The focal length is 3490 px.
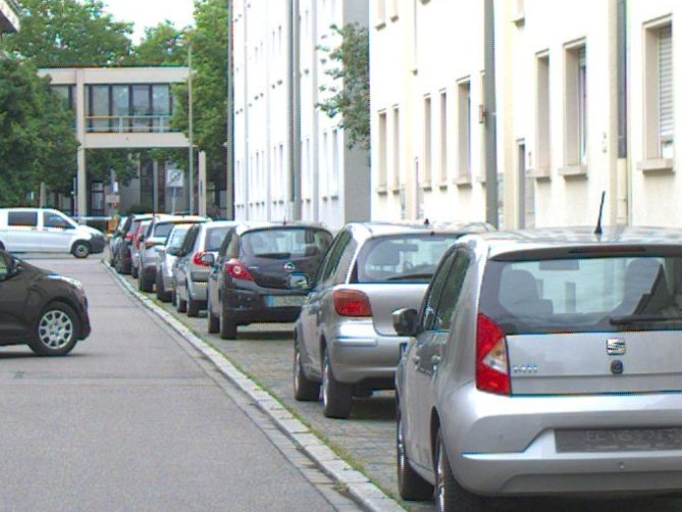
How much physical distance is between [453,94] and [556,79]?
14421mm

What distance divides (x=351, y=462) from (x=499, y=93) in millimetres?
29944

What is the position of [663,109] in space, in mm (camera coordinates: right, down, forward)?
(3400, -1541, 37303)

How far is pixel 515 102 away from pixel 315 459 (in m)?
26.6

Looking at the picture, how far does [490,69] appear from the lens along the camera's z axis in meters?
50.9

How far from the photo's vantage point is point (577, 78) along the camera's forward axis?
43.2 m

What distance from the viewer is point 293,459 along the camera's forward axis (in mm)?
22501

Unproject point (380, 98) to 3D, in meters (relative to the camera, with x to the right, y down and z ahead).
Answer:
(0.82, -3.22, 72.09)

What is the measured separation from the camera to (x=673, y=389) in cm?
1628

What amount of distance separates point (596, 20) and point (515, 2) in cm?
792

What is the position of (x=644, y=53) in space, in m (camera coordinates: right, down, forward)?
(3.23, -2.15, 37.65)

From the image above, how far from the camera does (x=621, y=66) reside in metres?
38.9

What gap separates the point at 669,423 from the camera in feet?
53.0

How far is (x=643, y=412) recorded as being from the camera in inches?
639

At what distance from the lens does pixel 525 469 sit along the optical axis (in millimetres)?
16189

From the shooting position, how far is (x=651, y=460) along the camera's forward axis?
53.0 ft
